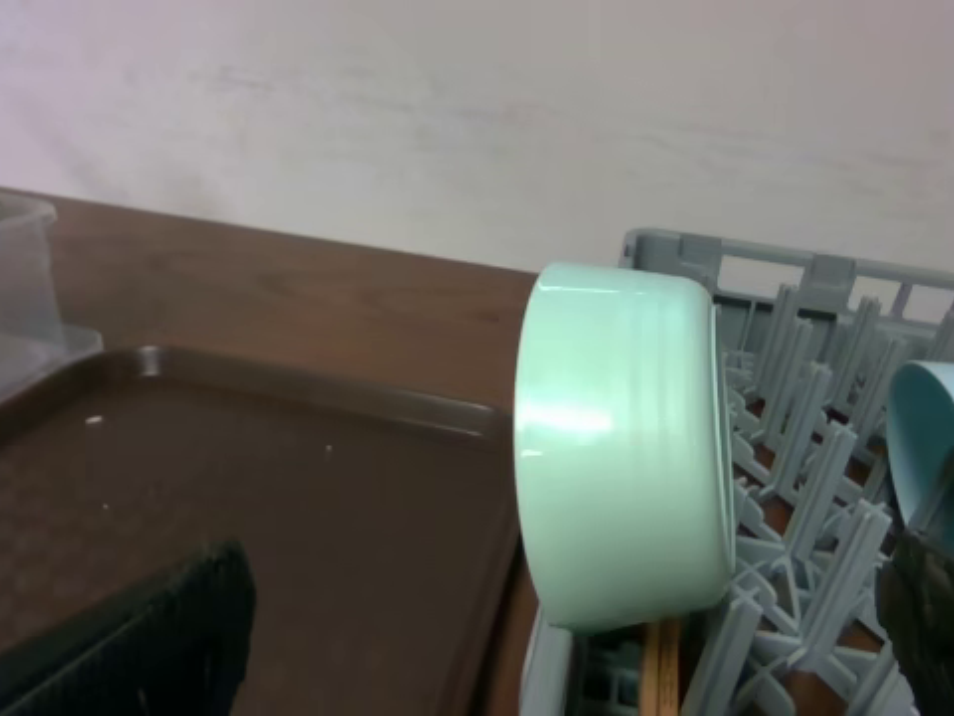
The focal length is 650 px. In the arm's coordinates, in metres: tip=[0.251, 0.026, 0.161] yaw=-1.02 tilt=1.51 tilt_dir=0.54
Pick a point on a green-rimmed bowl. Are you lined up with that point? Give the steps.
Green-rimmed bowl: at (621, 448)
Going straight down, the gripper lands: below the image
Error right in the image: about 0.016 m
Error up in the image: about 0.052 m
Image right, in the arm's axes = (cos(yaw), sin(yaw)) = (cos(-1.02), sin(-1.02)) = (0.523, -0.852)
Image up, in the arm's axes = (-sin(yaw), cos(yaw)) = (0.852, 0.523)
Move = error right * image right + error up * image up = 0.016 * (0.523, -0.852) + 0.052 * (0.852, 0.523) = (0.053, 0.014) m
Target = tip + move = (0.251, 0.026) + (0.053, 0.014) = (0.304, 0.040) m
Length of the move = sqrt(0.053^2 + 0.014^2) = 0.055 m
Lined up (within 0.02 m)? 0.055 >= 0.02, so no
